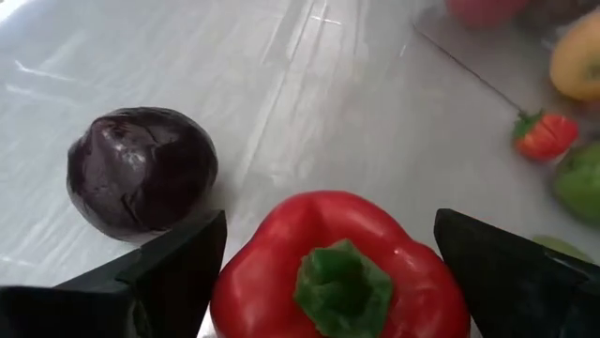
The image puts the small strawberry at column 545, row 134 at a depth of 19.2 centimeters.
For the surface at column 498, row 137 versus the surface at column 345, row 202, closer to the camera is the surface at column 345, row 202.
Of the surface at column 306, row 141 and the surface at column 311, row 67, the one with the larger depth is the surface at column 311, row 67.
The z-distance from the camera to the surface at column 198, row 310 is 8.5 centimeters.
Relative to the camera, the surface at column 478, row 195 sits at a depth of 19.3 centimeters.
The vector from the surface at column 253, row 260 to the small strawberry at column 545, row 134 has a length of 20.6 centimeters.
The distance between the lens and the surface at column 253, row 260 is 8.4 centimeters.
